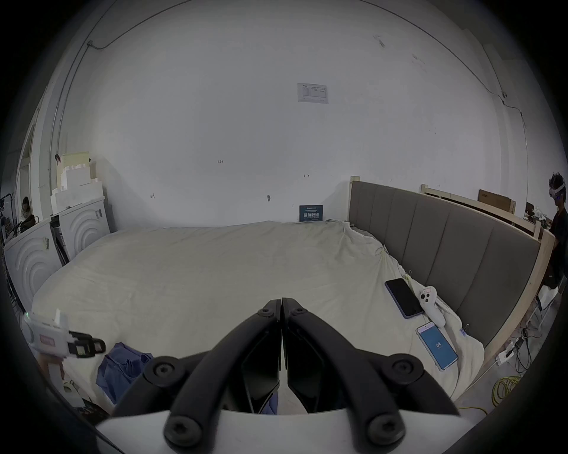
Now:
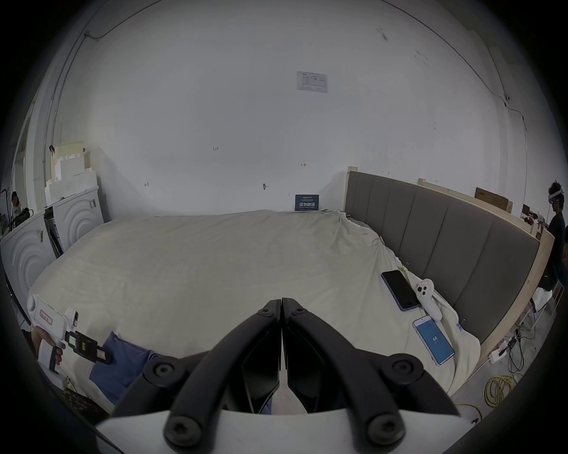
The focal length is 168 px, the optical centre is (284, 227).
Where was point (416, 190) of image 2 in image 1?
[417, 198]
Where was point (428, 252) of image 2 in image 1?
[430, 260]
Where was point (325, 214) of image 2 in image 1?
[330, 224]
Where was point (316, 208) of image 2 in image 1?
[320, 219]
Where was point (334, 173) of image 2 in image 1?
[337, 183]
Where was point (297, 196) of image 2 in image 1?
[301, 207]
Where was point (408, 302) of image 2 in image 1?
[412, 310]
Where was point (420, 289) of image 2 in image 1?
[423, 296]
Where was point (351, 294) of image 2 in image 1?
[355, 303]
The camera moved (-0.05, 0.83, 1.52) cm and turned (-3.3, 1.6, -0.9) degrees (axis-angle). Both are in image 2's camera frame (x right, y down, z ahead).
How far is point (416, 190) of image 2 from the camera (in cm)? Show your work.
Same point in image 1: (417, 198)
Lens distortion: too large to triangulate
Depth ≈ 48.1 cm
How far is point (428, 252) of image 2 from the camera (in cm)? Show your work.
Same point in image 1: (430, 260)
Lens distortion: too large to triangulate
Depth ≈ 41.4 cm
